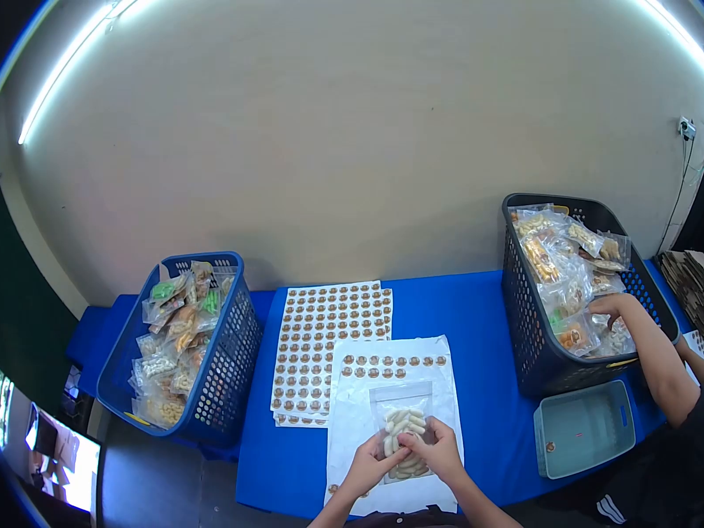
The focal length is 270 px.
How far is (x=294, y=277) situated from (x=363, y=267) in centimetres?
27.8

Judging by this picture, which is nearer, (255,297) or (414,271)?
(414,271)

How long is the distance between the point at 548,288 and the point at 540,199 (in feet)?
1.087

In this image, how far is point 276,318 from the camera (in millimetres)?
930

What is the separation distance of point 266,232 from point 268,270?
0.577 feet

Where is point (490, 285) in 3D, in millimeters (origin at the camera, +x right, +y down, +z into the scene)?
(496, 77, 875)

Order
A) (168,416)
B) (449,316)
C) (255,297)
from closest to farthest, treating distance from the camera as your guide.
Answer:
1. (168,416)
2. (449,316)
3. (255,297)

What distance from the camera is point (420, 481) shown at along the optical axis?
0.466m

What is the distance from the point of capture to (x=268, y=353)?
2.680ft

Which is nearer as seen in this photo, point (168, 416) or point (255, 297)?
point (168, 416)

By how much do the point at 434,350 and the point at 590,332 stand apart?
45.7cm

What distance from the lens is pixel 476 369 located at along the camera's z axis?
0.673 meters

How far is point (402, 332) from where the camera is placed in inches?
32.35

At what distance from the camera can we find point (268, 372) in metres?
0.760

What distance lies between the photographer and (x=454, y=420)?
23.09 inches

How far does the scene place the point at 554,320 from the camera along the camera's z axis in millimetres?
463

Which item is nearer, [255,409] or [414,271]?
[255,409]

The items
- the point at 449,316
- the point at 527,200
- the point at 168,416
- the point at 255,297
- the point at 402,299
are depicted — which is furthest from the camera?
the point at 255,297

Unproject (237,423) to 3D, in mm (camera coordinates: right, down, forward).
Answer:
(-351, 468, 650)

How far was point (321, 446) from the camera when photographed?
58.8 centimetres

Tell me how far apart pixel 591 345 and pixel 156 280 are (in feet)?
4.322

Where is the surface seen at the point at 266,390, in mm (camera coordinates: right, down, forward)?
(-263, 375, 716)

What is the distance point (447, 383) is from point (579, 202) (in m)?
0.732
